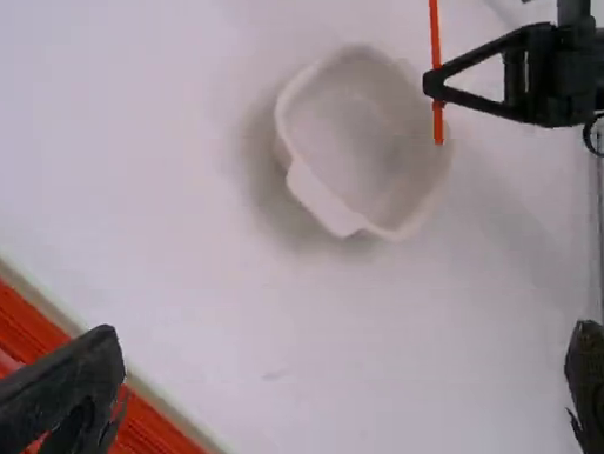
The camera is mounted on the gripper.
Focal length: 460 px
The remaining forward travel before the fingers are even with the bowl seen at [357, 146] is 31 centimetres.
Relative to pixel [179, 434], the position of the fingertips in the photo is higher.
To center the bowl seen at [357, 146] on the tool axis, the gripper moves 1 centimetre to the right and 8 centimetres down.
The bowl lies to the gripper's right.
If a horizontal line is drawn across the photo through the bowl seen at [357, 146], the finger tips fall below it.
